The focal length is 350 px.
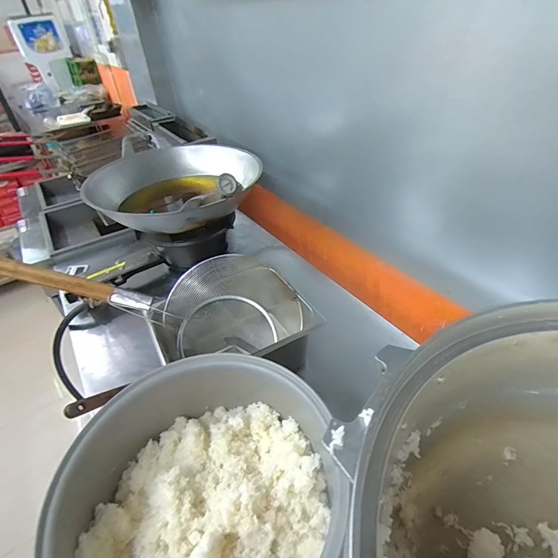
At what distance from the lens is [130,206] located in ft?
3.726

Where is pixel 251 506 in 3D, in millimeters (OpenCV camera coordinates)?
(-36, 297, 454)

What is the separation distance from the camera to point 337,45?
1.192 m

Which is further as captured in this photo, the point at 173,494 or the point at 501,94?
the point at 501,94

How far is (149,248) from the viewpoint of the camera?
3.708ft

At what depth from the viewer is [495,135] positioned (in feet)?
3.572

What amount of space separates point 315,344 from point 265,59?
1.082m

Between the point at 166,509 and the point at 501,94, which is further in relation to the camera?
the point at 501,94

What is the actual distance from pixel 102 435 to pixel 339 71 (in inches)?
49.60

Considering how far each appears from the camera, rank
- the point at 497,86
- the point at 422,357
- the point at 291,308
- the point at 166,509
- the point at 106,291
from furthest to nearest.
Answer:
the point at 497,86
the point at 291,308
the point at 106,291
the point at 166,509
the point at 422,357

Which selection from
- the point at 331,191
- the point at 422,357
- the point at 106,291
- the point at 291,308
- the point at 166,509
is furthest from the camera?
the point at 331,191

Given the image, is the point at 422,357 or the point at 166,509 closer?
the point at 422,357

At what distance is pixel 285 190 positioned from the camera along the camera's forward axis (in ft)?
4.762

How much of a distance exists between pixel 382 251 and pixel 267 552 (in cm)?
121.1

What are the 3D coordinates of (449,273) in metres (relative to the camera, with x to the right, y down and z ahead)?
(0.649, -0.020, 1.323)

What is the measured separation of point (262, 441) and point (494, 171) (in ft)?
3.626

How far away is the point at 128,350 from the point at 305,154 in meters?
0.947

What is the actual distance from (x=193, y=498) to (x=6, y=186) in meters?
2.415

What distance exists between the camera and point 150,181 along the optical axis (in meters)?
1.182

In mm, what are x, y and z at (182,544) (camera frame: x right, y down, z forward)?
(-120, 328, 431)

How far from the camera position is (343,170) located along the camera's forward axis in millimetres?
1368

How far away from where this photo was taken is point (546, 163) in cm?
102.0

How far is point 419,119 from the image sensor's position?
1.185m
